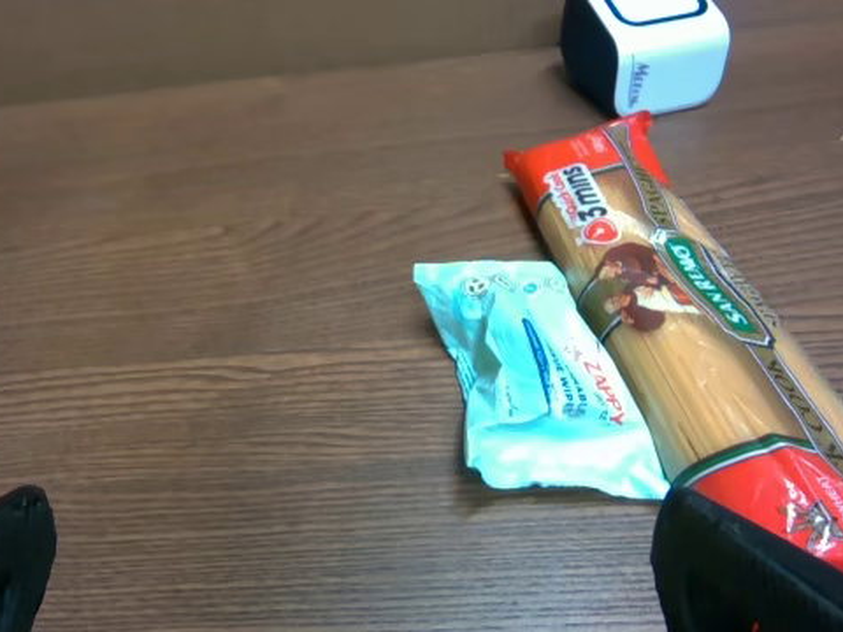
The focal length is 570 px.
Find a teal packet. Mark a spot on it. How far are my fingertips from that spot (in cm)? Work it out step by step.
Where the fingertips would meet: pixel (337, 520), depth ~ 9.5 cm
Teal packet: pixel (557, 430), depth ~ 23.3 cm
Ahead = object depth - fingertip depth = 23.3 - 9.5 = 13.8 cm
Right of the fingertips ~ 8.9 cm
Down from the fingertips ~ 1.2 cm
Distance = sqrt(ahead**2 + right**2 + down**2) = sqrt(13.8**2 + 8.9**2 + 1.2**2) = 16.5 cm
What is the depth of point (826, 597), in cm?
6.1
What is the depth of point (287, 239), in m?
0.378
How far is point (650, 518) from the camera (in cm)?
8.6
